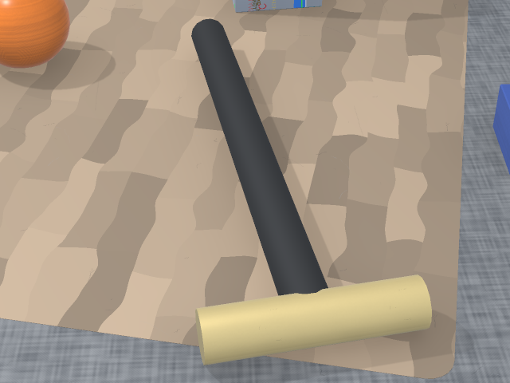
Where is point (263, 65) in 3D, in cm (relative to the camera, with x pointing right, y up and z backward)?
(0.6, 9.1, -67.3)

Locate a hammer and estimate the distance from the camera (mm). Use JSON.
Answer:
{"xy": [286, 246], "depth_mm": 472}

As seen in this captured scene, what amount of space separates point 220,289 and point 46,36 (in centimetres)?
25.5

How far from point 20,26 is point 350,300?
1.059 feet

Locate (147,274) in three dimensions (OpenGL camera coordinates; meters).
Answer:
(-0.057, -0.044, -0.494)

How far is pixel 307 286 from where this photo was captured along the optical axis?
449 millimetres

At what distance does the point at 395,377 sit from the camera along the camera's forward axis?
0.44 metres

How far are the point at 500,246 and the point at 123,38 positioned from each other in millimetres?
340

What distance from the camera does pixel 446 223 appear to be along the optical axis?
1.728ft

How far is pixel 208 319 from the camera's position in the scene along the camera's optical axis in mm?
430

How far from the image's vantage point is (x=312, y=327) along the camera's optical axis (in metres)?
0.43

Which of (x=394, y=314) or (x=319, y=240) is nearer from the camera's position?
(x=394, y=314)

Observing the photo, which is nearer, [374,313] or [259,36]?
[374,313]

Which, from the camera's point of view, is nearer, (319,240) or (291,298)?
(291,298)

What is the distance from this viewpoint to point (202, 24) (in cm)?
67.2

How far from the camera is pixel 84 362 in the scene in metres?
0.45

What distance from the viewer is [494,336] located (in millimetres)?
456

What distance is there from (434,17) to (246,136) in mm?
252
